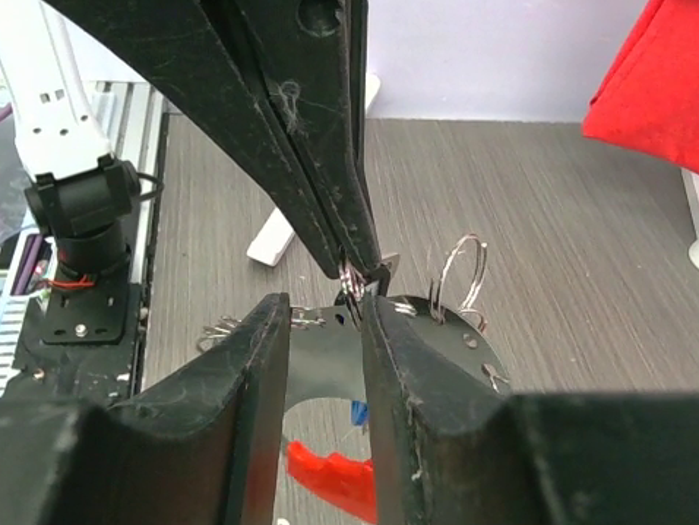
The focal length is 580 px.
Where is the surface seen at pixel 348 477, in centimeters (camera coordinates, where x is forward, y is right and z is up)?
(20.5, 0.0, -7.5)

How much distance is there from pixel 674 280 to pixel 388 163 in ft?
1.188

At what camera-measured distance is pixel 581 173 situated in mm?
772

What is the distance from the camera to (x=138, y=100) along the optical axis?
74.4cm

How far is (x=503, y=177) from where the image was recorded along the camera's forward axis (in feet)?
2.440

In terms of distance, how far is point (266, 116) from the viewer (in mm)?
116

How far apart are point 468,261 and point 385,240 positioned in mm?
95

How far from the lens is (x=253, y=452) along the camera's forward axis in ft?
0.271

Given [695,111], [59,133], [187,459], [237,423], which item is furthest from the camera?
[695,111]

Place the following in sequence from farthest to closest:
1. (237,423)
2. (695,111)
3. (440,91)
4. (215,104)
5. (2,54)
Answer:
(440,91), (695,111), (2,54), (215,104), (237,423)

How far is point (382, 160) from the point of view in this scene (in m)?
0.733

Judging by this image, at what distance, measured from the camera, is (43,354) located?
0.498 metres

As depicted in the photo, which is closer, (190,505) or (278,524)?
(190,505)

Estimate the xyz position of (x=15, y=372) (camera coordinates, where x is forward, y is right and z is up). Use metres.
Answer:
(0.485, -0.286, -0.094)

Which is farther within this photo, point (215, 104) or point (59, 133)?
point (59, 133)

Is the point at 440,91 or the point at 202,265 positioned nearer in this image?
the point at 202,265

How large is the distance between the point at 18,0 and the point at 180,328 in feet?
0.986

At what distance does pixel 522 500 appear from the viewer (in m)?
0.036

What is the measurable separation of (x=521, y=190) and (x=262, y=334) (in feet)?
2.206

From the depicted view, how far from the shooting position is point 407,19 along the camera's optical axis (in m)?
0.739

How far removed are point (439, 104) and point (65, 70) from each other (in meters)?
0.571

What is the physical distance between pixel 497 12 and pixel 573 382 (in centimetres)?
48.4

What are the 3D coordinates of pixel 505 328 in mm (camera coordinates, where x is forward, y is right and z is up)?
(591, 158, -66)
